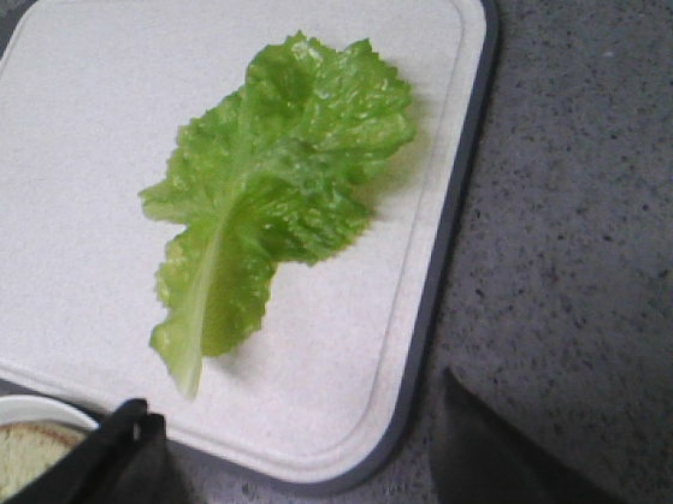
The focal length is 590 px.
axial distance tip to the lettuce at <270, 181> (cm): 15.4
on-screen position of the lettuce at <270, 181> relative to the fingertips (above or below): above
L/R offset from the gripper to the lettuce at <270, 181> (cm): left: 1.0
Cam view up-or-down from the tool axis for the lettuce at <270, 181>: up
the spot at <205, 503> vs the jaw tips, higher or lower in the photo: lower
